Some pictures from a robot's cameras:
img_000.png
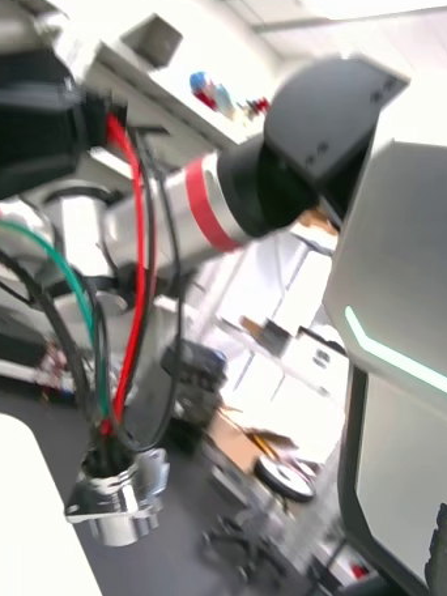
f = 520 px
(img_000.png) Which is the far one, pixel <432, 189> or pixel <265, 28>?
Pixel <265, 28>
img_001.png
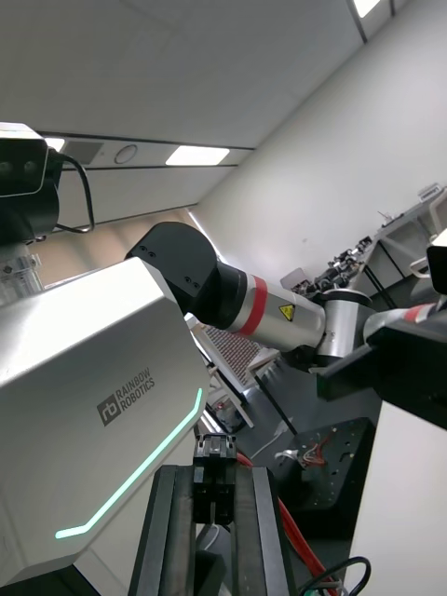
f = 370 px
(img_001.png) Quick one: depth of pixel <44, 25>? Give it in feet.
6.2 feet
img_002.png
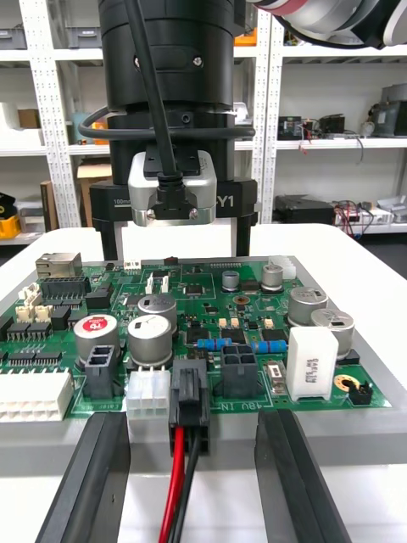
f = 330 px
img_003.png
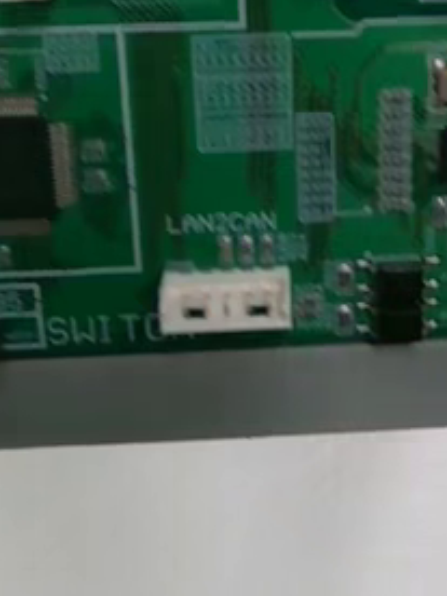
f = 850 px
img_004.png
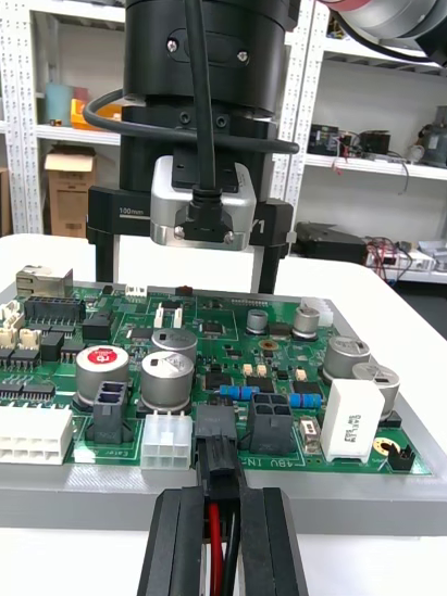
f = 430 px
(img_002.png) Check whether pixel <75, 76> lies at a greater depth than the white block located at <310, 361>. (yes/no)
Yes
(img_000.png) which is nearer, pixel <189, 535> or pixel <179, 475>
Pixel <189, 535>
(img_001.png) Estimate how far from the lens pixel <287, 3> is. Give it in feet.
9.4 feet
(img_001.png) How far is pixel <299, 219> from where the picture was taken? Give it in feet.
18.0 feet
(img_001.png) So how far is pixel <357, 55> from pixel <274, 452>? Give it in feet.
15.7 feet
